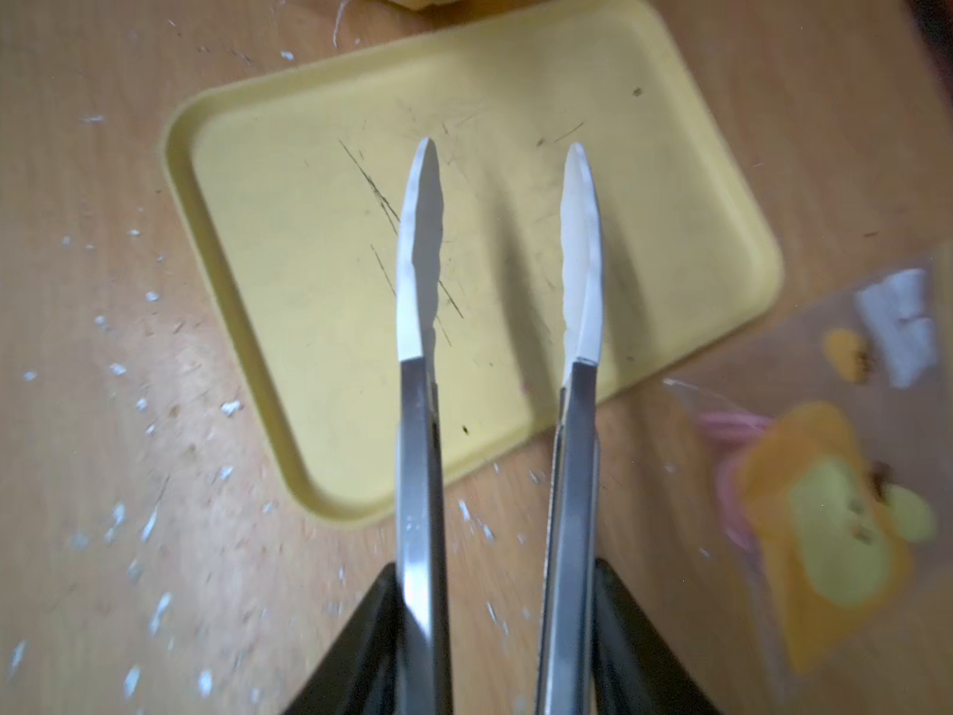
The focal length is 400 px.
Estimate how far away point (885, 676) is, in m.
0.227
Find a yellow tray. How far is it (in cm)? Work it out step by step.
Position in the image: (290, 150)
Endpoints: (228, 329), (720, 137)
Size in pixels = √((720 - 228)² + (329 - 137)²) = 528 px
True size ≈ 31.4 cm
Distance = focal length · true size / size in pixels = 400 · 31.4 / 528 = 23.8 cm
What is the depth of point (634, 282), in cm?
24.2
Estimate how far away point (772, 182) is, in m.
0.274
